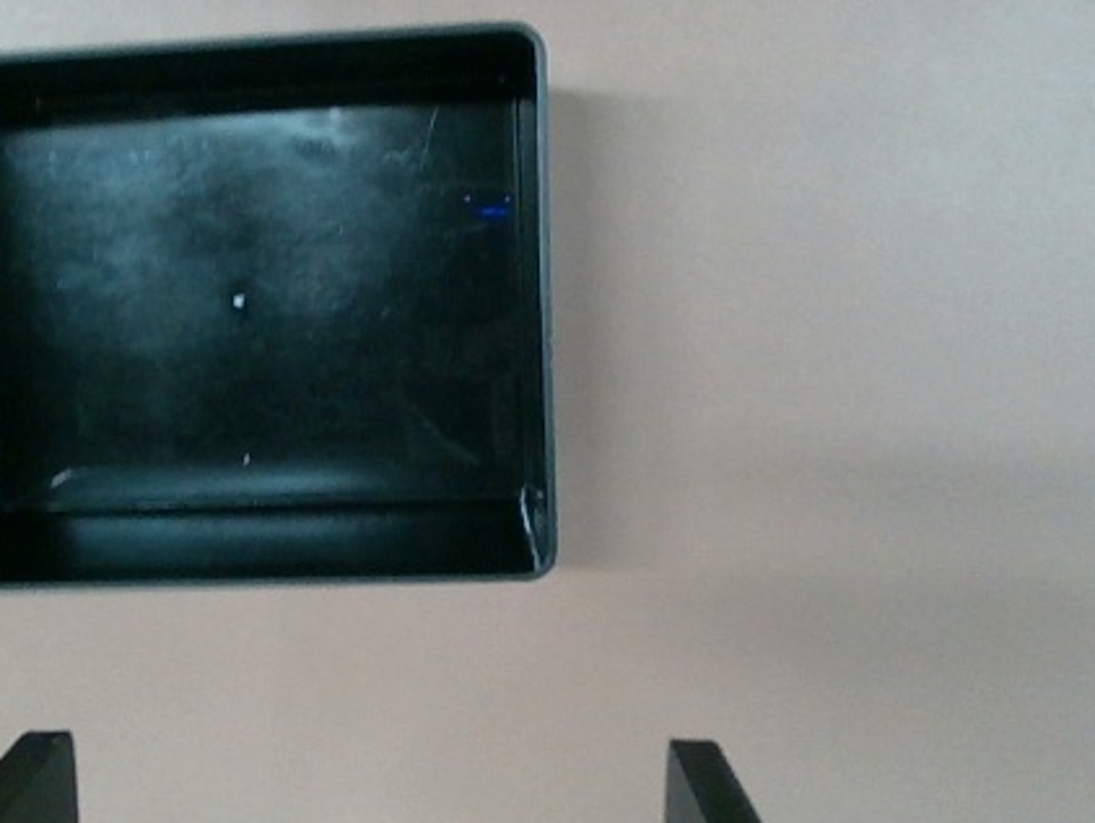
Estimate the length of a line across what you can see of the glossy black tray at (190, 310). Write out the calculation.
True size ≈ 24.3 cm
Edge pixels: (172, 49), (188, 581)
Apparent size = √((188 − 172)² + (581 − 49)²) = 532 px
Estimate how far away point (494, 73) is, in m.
0.490
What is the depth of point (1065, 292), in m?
0.514
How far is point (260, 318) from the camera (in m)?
0.536
